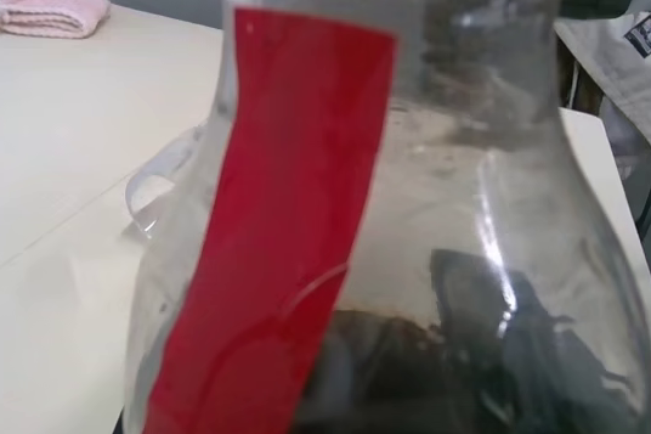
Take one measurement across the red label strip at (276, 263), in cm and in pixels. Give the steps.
True span ~ 3.2 cm
Edge pixels: (202, 247), (344, 278)
Span in the image = sqrt((344 - 202)**2 + (278 - 247)**2) = 145 px
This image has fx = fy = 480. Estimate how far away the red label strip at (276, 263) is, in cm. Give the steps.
Depth = focal length * true span / span in the image = 480 * 3.2 / 145 = 10.6 cm
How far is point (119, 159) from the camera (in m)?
0.384
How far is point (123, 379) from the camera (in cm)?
23.1
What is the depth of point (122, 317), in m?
0.261
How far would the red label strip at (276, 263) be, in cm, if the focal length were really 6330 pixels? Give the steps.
Depth = focal length * true span / span in the image = 6330 * 3.2 / 145 = 139.7 cm
